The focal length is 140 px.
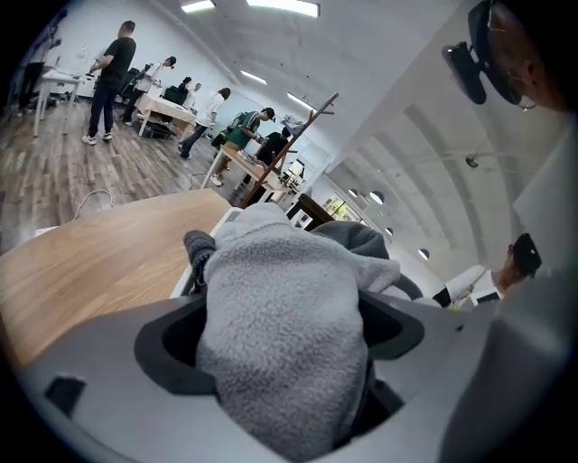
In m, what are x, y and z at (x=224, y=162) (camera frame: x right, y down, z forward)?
(-1.179, -1.235, 2.266)

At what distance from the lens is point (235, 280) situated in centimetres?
6.2

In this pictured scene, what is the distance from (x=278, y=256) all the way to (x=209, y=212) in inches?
21.18

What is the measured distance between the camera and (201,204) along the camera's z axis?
0.50m

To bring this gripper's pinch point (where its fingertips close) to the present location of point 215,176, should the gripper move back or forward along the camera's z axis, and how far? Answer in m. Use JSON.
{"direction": "forward", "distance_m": 2.199}

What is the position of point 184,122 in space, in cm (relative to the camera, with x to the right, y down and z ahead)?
(-240.3, -247.6, 223.3)

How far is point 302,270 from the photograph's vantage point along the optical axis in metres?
0.07

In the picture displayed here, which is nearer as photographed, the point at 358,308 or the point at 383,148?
the point at 358,308

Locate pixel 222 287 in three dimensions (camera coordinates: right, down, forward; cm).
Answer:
(-3.3, 3.0, 6.2)

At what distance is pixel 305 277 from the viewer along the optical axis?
0.07 metres

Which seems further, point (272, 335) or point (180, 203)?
point (180, 203)

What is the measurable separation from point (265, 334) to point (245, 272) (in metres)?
0.03

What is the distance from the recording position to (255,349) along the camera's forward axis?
0.150ft

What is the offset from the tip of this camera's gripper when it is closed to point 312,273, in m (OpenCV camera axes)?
(0.005, -0.030, -0.043)

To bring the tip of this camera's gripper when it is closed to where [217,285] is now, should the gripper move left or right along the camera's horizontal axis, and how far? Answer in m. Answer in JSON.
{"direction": "left", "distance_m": 0.045}

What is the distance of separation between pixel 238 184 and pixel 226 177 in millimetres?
396

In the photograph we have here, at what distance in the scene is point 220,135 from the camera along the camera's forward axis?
82.84 inches

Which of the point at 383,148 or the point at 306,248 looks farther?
the point at 383,148

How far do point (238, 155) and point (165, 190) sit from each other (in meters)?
1.11

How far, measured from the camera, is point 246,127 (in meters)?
1.98

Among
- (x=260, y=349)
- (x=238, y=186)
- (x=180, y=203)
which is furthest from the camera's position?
(x=238, y=186)

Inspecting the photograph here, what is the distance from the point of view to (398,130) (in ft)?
7.89

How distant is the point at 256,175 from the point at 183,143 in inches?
86.22

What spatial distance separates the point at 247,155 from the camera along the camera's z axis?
1810 millimetres

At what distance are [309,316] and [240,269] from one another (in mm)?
40

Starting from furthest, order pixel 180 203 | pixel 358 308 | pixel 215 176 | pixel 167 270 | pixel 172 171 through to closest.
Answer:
pixel 215 176, pixel 172 171, pixel 180 203, pixel 167 270, pixel 358 308

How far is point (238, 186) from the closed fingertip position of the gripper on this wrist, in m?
3.24
